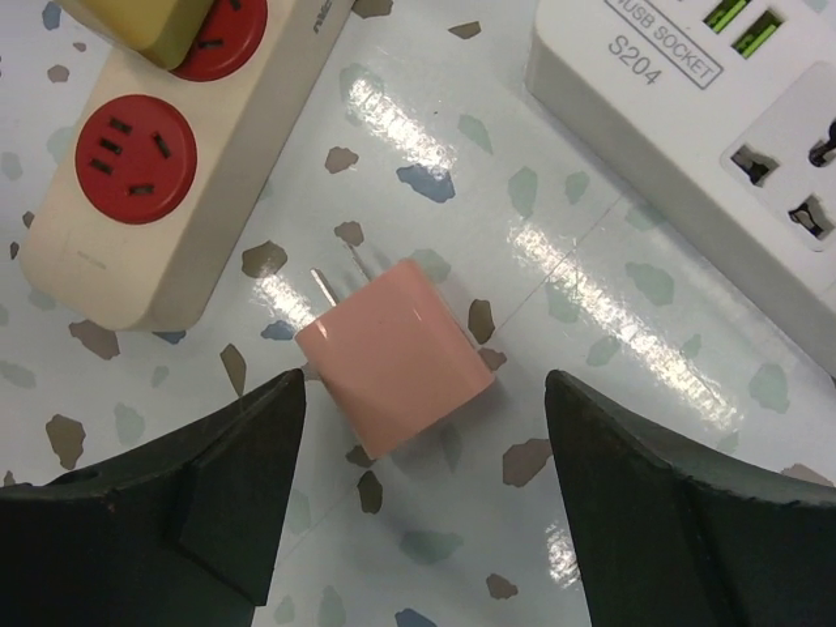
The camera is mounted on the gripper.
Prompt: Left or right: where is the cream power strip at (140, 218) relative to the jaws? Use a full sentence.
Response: Relative to the end effector, the cream power strip at (140, 218) falls on the left.

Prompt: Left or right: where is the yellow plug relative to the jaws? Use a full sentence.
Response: Relative to the end effector, the yellow plug falls on the left.

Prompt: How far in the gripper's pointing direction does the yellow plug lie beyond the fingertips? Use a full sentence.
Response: Looking down the gripper's axis, the fingertips are behind the yellow plug by 2.1 inches.

